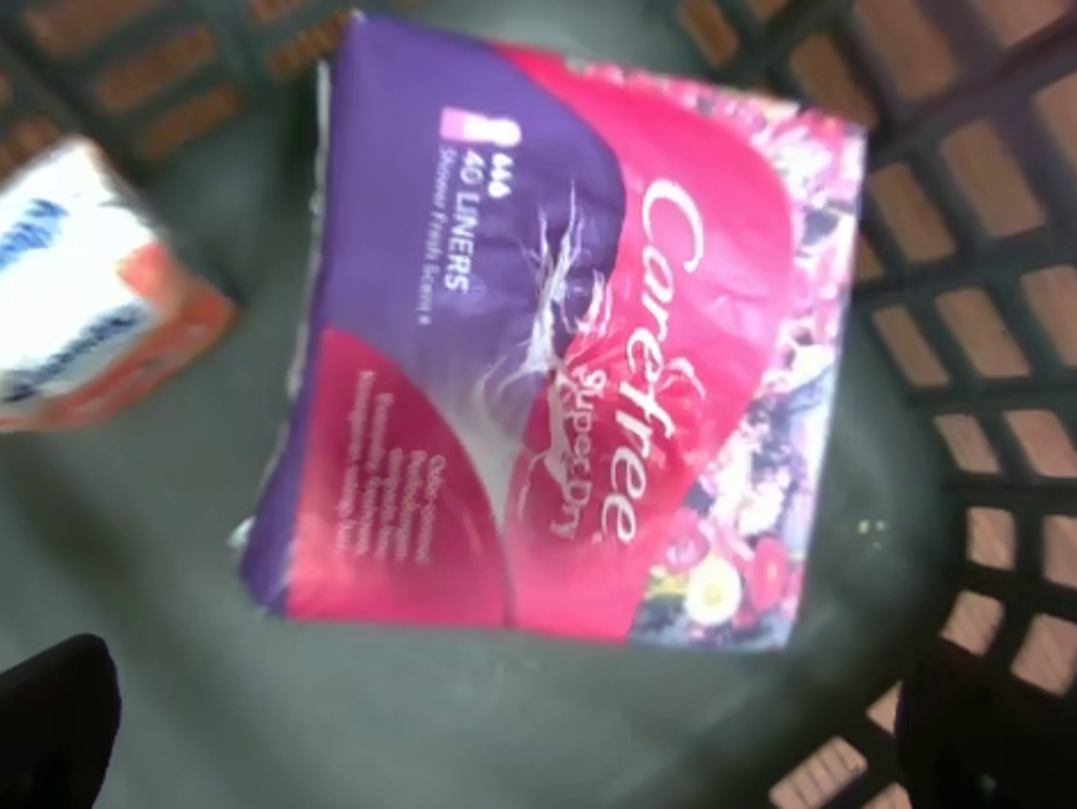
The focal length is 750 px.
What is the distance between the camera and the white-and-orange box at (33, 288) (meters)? around 0.123 meters
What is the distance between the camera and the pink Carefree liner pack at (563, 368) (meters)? around 0.158 meters
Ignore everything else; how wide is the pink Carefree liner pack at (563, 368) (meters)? around 0.117 meters
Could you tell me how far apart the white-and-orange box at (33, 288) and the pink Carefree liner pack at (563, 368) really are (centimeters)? around 9.8 centimeters
